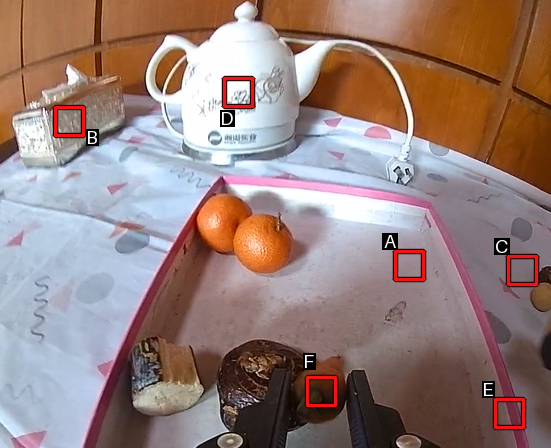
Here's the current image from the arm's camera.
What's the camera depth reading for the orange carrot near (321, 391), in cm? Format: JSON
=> {"result_cm": 10}
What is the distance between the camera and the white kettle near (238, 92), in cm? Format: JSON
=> {"result_cm": 34}
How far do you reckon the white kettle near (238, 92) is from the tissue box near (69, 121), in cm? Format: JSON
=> {"result_cm": 26}
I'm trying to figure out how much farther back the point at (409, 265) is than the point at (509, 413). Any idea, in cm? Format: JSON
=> {"result_cm": 13}
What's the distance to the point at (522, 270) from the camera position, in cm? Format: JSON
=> {"result_cm": 25}
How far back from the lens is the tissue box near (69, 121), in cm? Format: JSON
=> {"result_cm": 39}
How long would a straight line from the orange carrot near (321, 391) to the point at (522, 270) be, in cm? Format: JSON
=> {"result_cm": 27}
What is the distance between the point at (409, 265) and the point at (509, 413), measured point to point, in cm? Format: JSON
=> {"result_cm": 14}
